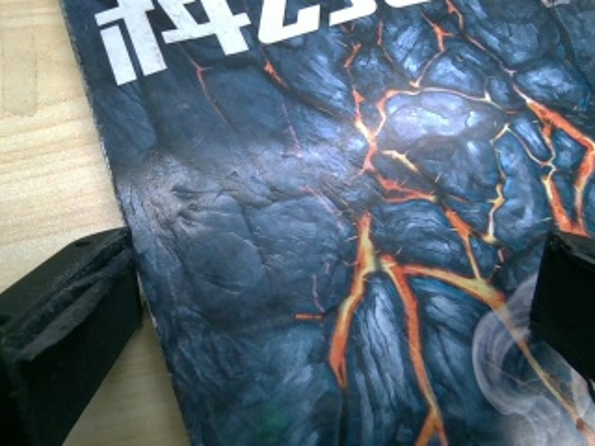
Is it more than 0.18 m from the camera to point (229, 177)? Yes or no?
no

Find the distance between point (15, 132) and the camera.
around 0.115 m

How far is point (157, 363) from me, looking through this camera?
around 0.093 m

